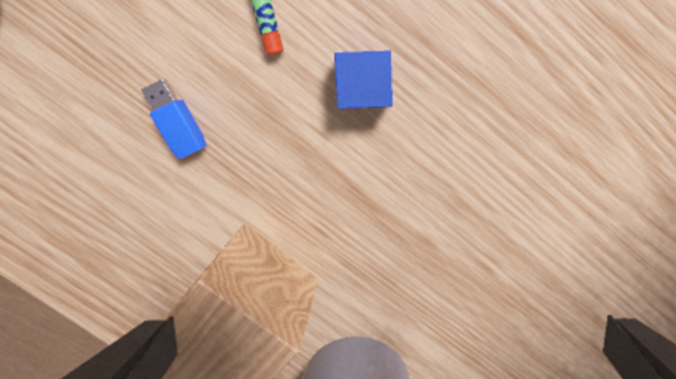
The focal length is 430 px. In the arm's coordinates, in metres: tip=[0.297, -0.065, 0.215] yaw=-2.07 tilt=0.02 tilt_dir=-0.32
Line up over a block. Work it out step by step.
Block: at (236, 328)
Spot straight below the gripper: (385, 171)
Error right in the picture: about -0.061 m
Error up in the picture: about -0.051 m
Picture right, in the arm's axes = (cos(yaw), sin(yaw)) = (cos(-2.07), sin(-2.07)) = (-0.479, -0.878)
Picture up, in the arm's axes = (-sin(yaw), cos(yaw)) = (0.878, -0.479)
Move = error right * picture right + error up * picture up = -0.061 * (-0.479, -0.878) + (-0.051) * (0.878, -0.479) = (-0.016, 0.078) m
Target = tip + move = (0.297, -0.065) + (-0.016, 0.078) = (0.281, 0.013) m
Distance to move = sqrt((-0.016)^2 + 0.078^2) = 0.080 m
Lined up already (within 0.02 m)? 0.080 >= 0.02, so no
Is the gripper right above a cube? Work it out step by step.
Cube: at (363, 80)
Spot straight below the gripper: (385, 171)
Error right in the picture: about -0.011 m
Error up in the picture: about 0.049 m
Picture right, in the arm's axes = (cos(yaw), sin(yaw)) = (cos(-2.07), sin(-2.07)) = (-0.479, -0.878)
Picture up, in the arm's axes = (-sin(yaw), cos(yaw)) = (0.878, -0.479)
Move = error right * picture right + error up * picture up = -0.011 * (-0.479, -0.878) + 0.049 * (0.878, -0.479) = (0.048, -0.014) m
Target = tip + move = (0.297, -0.065) + (0.048, -0.014) = (0.345, -0.079) m
Distance to move = sqrt(0.048^2 + (-0.014)^2) = 0.050 m
Lined up (within 0.02 m)? 0.050 >= 0.02, so no
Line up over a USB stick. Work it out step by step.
USB stick: at (173, 119)
Spot straight below the gripper: (385, 171)
Error right in the picture: about -0.103 m
Error up in the picture: about 0.028 m
Picture right, in the arm's axes = (cos(yaw), sin(yaw)) = (cos(-2.07), sin(-2.07)) = (-0.479, -0.878)
Picture up, in the arm's axes = (-sin(yaw), cos(yaw)) = (0.878, -0.479)
Move = error right * picture right + error up * picture up = -0.103 * (-0.479, -0.878) + 0.028 * (0.878, -0.479) = (0.074, 0.077) m
Target = tip + move = (0.297, -0.065) + (0.074, 0.077) = (0.371, 0.012) m
Distance to move = sqrt(0.074^2 + 0.077^2) = 0.107 m
Lined up already (within 0.02 m)? 0.107 >= 0.02, so no
